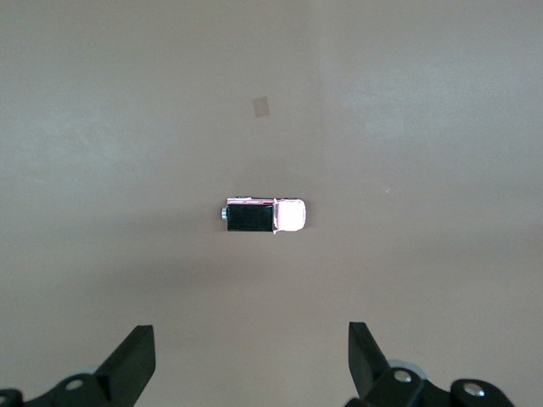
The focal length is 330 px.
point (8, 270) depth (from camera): 0.576 meters
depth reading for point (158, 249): 0.565 meters
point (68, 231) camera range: 0.564 meters
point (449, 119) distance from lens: 0.523 meters
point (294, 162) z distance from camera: 0.539 meters
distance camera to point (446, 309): 0.568 meters
